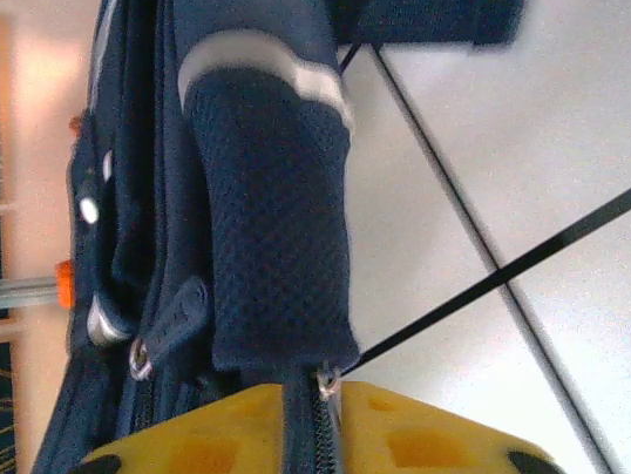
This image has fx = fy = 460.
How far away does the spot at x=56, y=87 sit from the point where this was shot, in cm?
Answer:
I'd say 53.0 centimetres.
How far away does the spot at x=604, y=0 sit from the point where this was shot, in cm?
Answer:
I'd say 10.5 centimetres.
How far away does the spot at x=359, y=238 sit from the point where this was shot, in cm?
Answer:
I'd say 17.9 centimetres.
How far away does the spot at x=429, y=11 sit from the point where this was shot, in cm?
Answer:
I'd say 14.2 centimetres.
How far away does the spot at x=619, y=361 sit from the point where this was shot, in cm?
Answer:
I'd say 10.6 centimetres.
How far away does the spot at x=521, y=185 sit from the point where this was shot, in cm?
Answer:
I'd say 12.4 centimetres.
